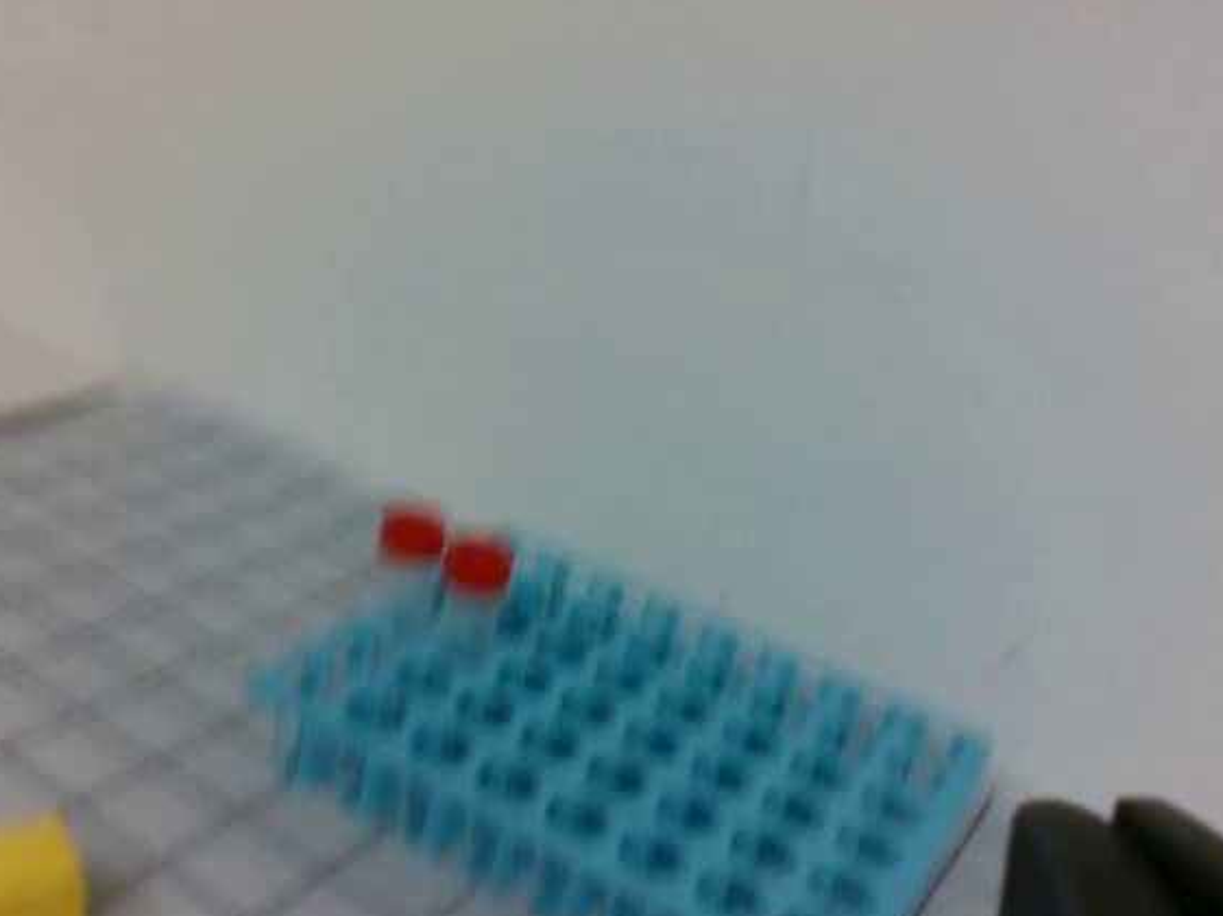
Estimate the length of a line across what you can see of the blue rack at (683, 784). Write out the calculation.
Physical span ≈ 25.7 cm
Edge pixels: (317, 639), (916, 907)
Apparent span = √((916 - 317)² + (907 - 639)²) = 656 px
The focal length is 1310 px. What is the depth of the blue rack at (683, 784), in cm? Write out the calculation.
Depth = focal length · physical span / apparent span = 1310 · 25.7 / 656 = 51.3 cm
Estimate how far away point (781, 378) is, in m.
0.631
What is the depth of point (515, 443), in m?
0.741
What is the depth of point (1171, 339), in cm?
52.5
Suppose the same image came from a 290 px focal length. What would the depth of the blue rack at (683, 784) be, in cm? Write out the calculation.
Depth = focal length · physical span / apparent span = 290 · 25.7 / 656 = 11.4 cm
